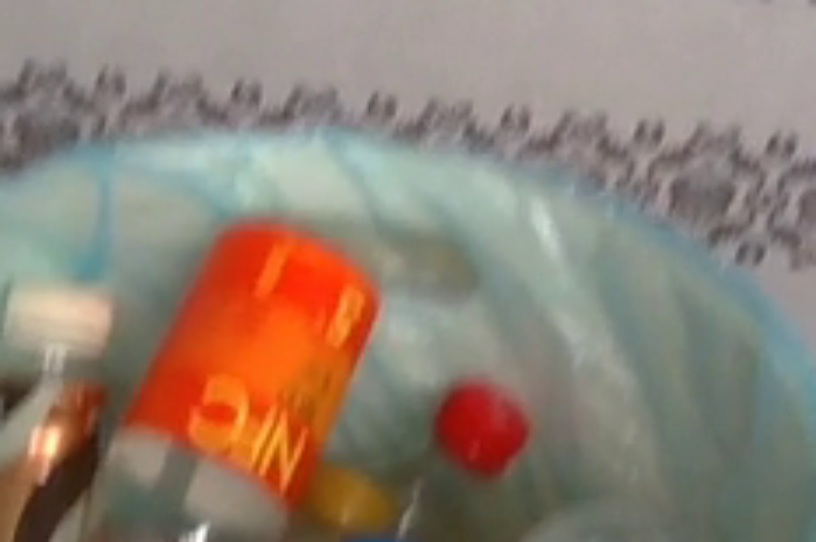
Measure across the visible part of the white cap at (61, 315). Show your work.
True span: about 3.1 cm
Endpoints: (5, 311), (110, 320)
Apparent span = sqrt((110 - 5)^2 + (320 - 311)^2) = 105 px
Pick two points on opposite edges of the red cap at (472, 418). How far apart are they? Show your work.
True span: about 3.0 cm
Endpoints: (449, 395), (513, 460)
Apparent span = sqrt((513 - 449)^2 + (460 - 395)^2) = 91 px
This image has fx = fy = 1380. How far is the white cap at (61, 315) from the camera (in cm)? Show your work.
Depth = focal length * true span / apparent span = 1380 * 3.1 / 105 = 40.7 cm
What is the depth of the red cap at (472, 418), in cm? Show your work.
Depth = focal length * true span / apparent span = 1380 * 3.0 / 91 = 45.5 cm
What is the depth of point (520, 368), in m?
0.46
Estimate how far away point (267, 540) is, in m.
0.39
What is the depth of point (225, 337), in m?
0.41
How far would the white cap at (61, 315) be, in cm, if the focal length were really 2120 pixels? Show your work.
Depth = focal length * true span / apparent span = 2120 * 3.1 / 105 = 62.6 cm
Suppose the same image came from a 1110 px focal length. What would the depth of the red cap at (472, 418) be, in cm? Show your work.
Depth = focal length * true span / apparent span = 1110 * 3.0 / 91 = 36.6 cm
